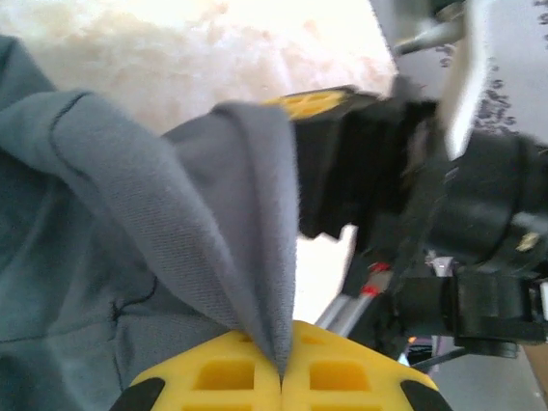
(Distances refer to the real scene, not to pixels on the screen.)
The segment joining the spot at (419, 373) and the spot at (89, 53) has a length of 10.5 inches.
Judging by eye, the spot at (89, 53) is 9.8 inches from the camera.
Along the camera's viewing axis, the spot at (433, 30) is 4.8 inches out.
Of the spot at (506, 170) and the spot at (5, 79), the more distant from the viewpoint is the spot at (5, 79).
